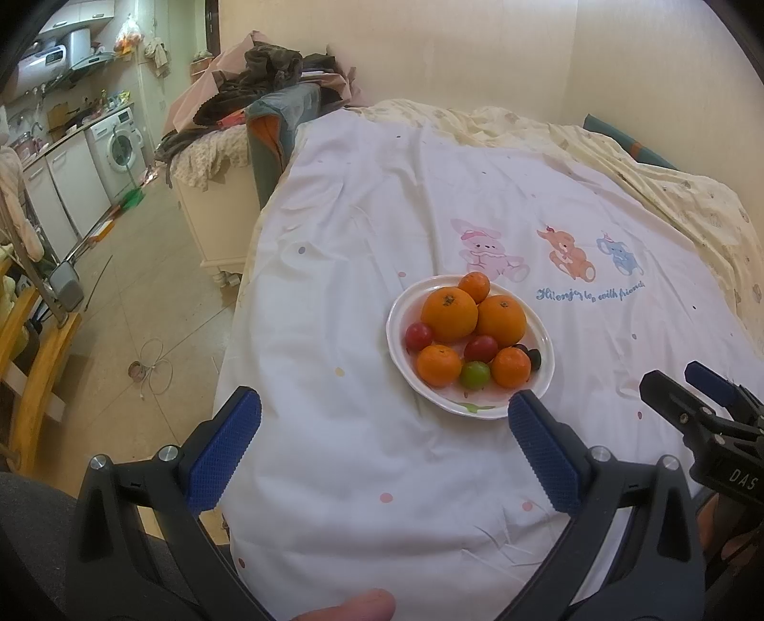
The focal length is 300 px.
> So how far is the white plate at (486, 404) from the white sheet at (359, 486) in centimeters? Round it.
15 cm
> Estimate the small orange at (439, 365)'s real width, not how big it looks in the image. In centimeters, please. Round it.
4 cm
> depth from camera for the white plate
In centimeters, please. Round it.
28 cm
